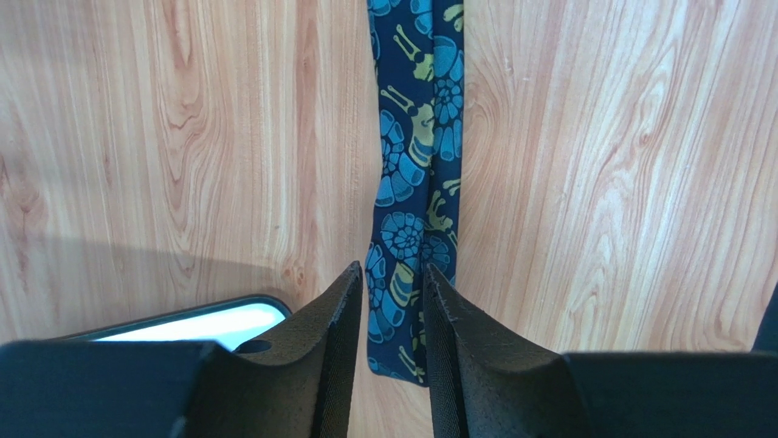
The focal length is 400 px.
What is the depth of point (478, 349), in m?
0.073
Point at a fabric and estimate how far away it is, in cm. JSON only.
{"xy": [417, 26], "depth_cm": 20.5}
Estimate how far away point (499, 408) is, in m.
0.050
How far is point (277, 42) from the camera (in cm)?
24.3
